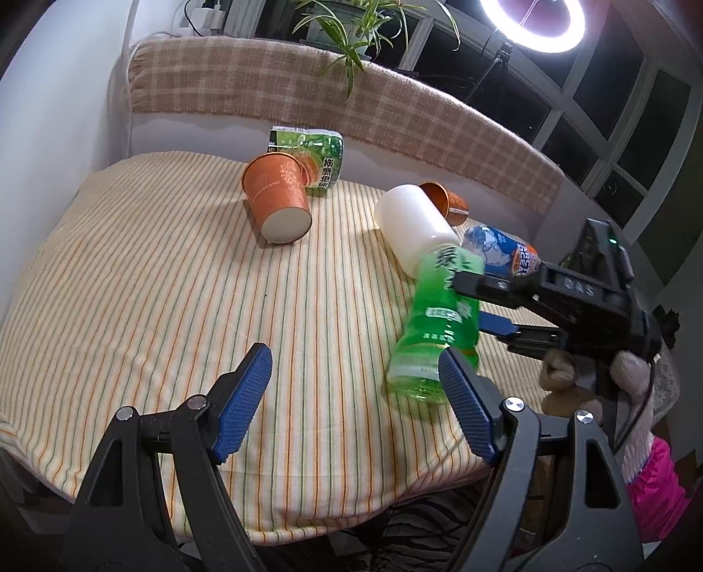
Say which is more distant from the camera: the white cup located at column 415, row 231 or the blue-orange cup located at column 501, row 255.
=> The blue-orange cup.
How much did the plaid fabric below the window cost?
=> The photo doesn't show what the plaid fabric cost, so I can't tell.
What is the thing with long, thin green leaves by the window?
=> A potted plant
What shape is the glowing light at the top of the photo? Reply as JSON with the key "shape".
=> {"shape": "ring"}
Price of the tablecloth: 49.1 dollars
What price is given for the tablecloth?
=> The tablecloth's price is given as 49.1 dollars.
